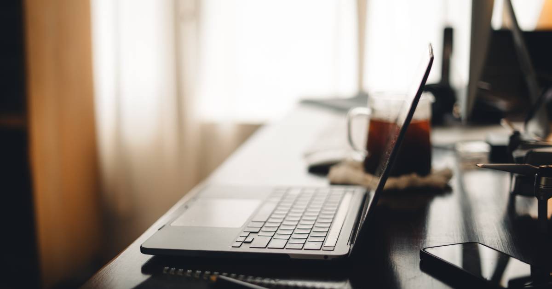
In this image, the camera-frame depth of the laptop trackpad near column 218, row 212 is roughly 92.7 centimetres.
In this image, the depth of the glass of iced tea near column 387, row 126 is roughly 106.3 centimetres.
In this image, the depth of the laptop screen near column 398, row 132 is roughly 88.0 centimetres.
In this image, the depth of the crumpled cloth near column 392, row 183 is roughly 104.6 centimetres.
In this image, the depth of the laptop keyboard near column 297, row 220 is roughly 88.3 centimetres.
